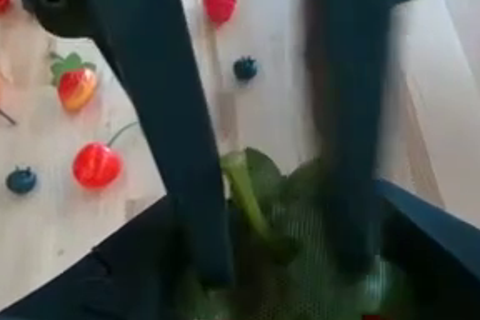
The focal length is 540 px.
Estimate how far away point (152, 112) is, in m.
0.072
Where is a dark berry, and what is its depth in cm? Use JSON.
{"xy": [22, 177], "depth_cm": 29.5}
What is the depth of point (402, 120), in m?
0.325
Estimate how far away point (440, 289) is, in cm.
7.8
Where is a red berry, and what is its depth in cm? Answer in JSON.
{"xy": [97, 164], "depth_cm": 29.0}
